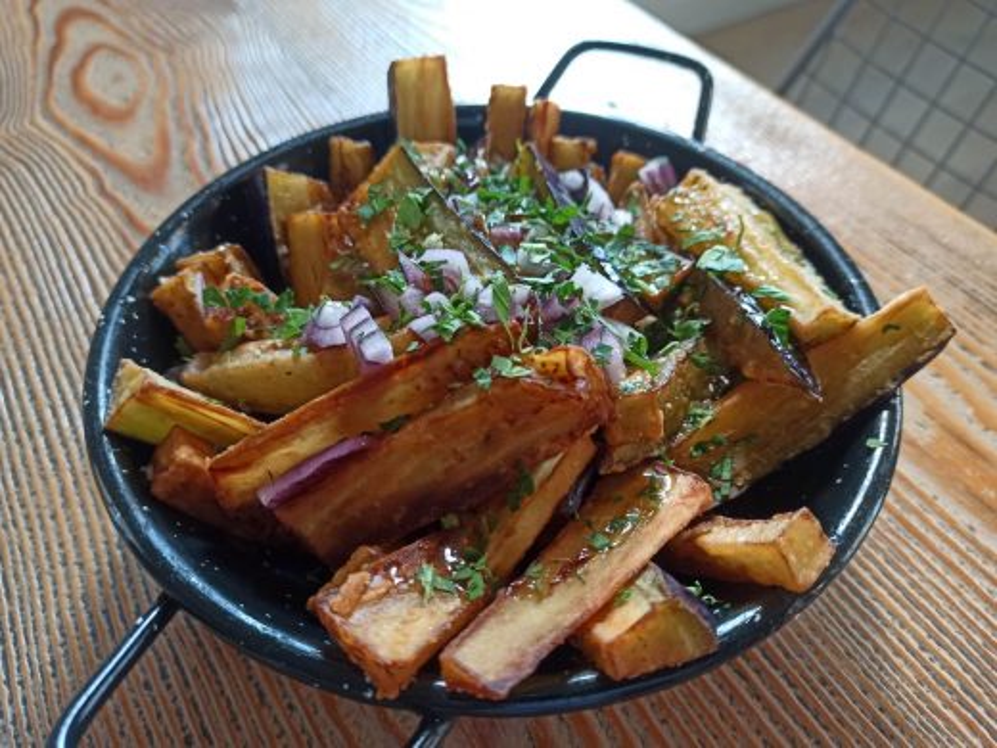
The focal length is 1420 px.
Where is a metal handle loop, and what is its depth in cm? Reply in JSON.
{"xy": [643, 54], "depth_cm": 47.2}
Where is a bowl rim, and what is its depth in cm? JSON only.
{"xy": [428, 693], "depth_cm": 30.9}
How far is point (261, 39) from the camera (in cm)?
64.6
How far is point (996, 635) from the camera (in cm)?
39.5
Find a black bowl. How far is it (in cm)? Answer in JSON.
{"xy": [286, 584], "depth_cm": 34.8}
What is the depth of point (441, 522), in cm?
33.6
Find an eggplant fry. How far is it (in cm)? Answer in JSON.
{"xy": [451, 455], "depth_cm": 32.8}
